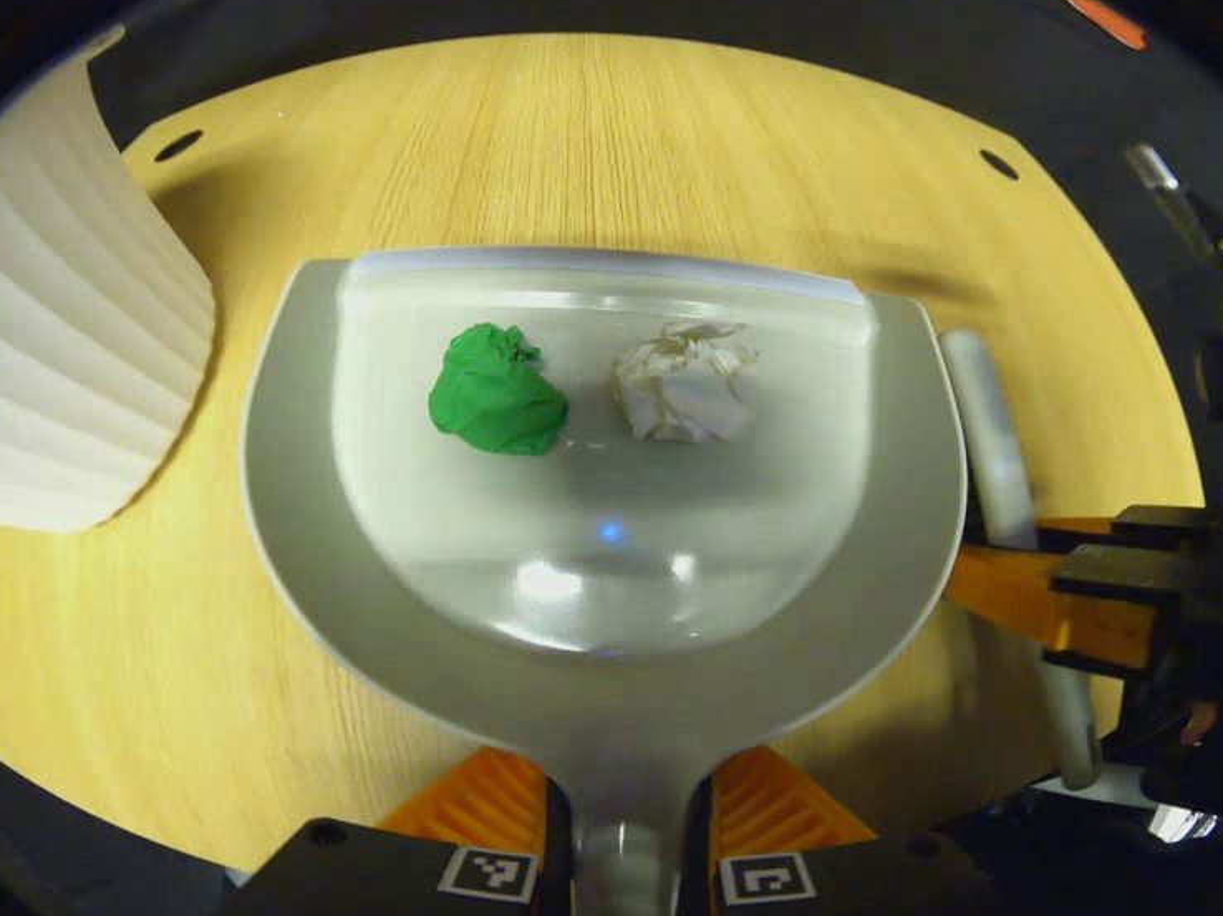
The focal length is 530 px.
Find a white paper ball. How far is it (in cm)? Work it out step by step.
Pixel: (688, 381)
Edges: (613, 380), (748, 380)
Apparent size = 748 − 613 = 135 px
Real size ≈ 4.5 cm
Depth = focal length × real size / apparent size = 530 × 4.5 / 135 = 17.7 cm
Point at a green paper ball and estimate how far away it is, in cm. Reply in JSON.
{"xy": [496, 391], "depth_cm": 15.7}
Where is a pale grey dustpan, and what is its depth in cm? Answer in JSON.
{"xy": [607, 678], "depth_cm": 14.6}
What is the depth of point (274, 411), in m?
0.134
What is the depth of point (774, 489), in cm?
17.2
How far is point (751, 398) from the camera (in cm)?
17.3
